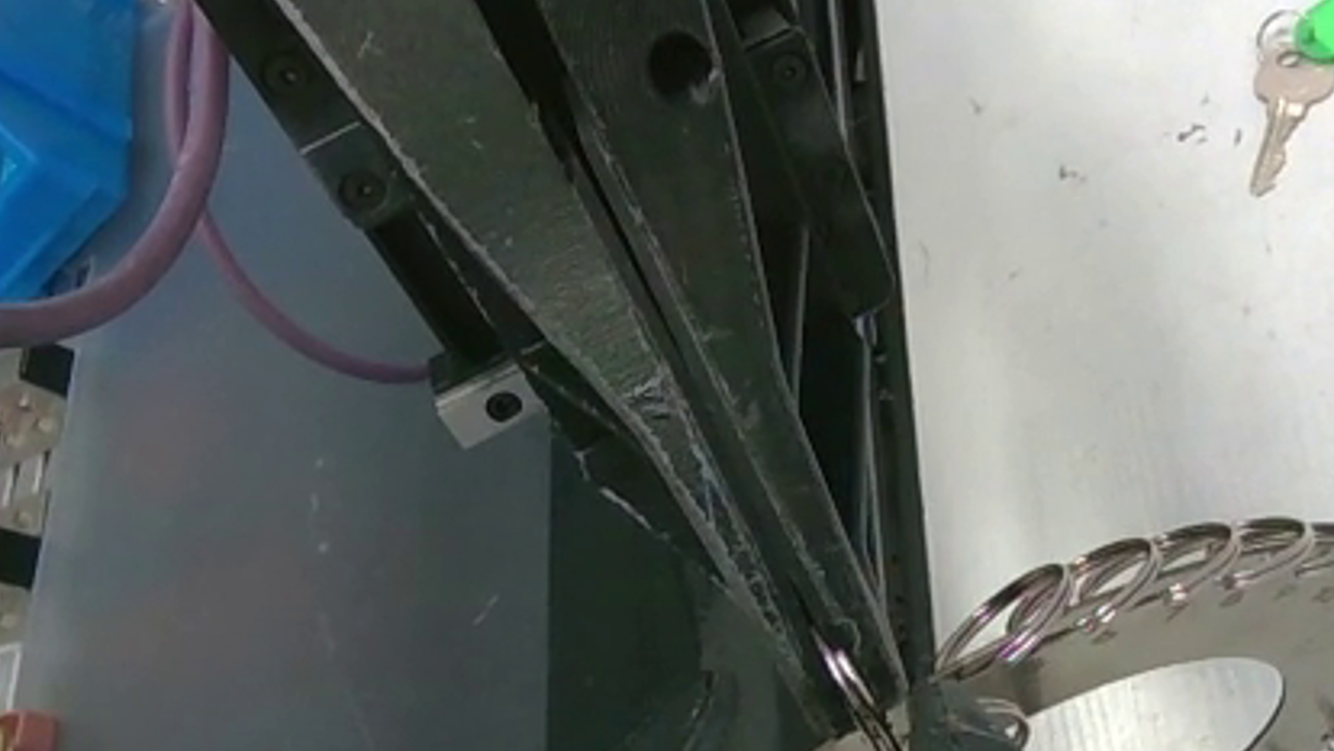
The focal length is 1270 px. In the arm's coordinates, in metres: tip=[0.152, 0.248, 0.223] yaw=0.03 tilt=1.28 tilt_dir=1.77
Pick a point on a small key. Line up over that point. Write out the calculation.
Small key: pixel (1293, 85)
Where the gripper would land: (836, 715)
Error right in the image: about 0.042 m
Error up in the image: about 0.244 m
Image right, in the arm's axes = (cos(yaw), sin(yaw)) = (cos(0.03), sin(0.03)) = (1.000, 0.030)
Image up, in the arm's axes = (-sin(yaw), cos(yaw)) = (-0.030, 1.000)
Move = error right * image right + error up * image up = 0.042 * (1.000, 0.030) + 0.244 * (-0.030, 1.000) = (0.035, 0.245) m
New position = tip + move = (0.152, 0.248) + (0.035, 0.245) = (0.187, 0.493) m
Length of the move = sqrt(0.035^2 + 0.245^2) = 0.247 m
Lined up before moving (within 0.02 m)? 0.247 >= 0.02, so no
